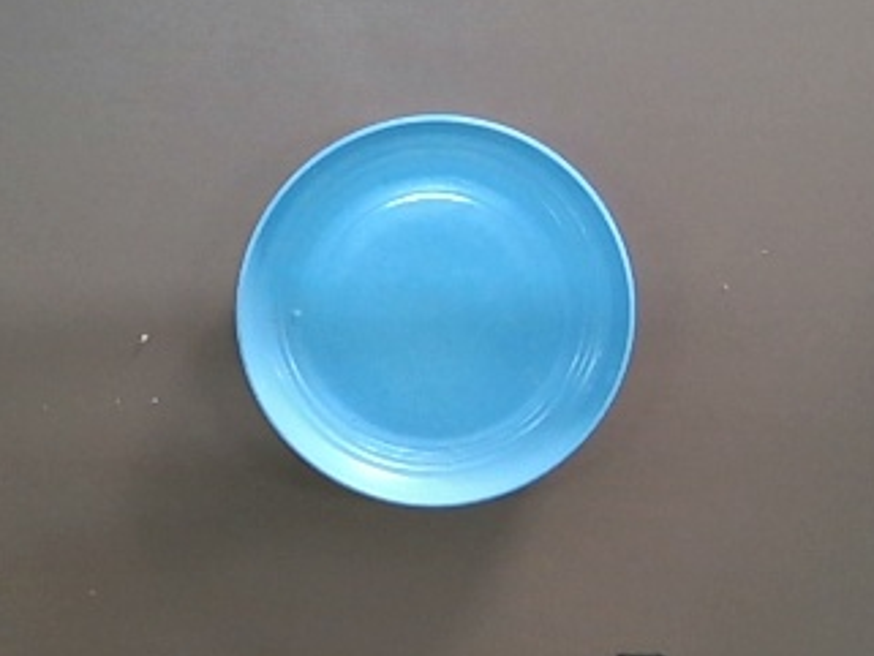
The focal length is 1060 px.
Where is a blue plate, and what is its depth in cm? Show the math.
Location: (434, 281)
Edges: (238, 311), (633, 311)
Span in pixels = 633 - 238 = 395 px
Real span ≈ 19.7 cm
Distance = focal length * real span / span in pixels = 1060 * 19.7 / 395 = 52.9 cm
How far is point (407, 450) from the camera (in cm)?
54.9
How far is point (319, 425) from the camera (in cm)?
54.3
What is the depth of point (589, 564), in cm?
57.2
